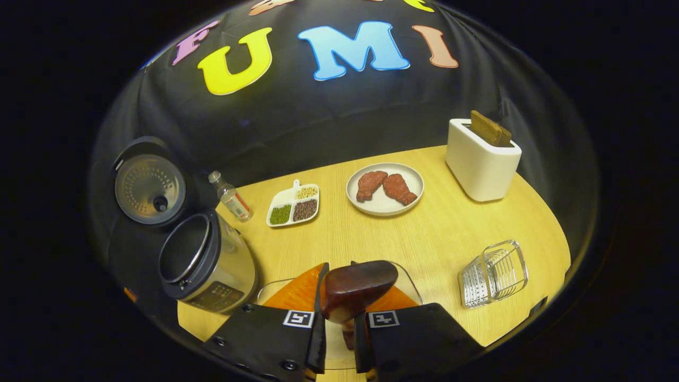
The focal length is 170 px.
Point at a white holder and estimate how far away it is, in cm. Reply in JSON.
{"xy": [481, 163], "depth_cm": 25.4}
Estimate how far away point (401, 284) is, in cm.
23.8
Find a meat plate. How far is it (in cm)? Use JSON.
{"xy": [383, 206], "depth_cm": 38.1}
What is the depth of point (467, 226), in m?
0.272
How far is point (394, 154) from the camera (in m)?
0.561
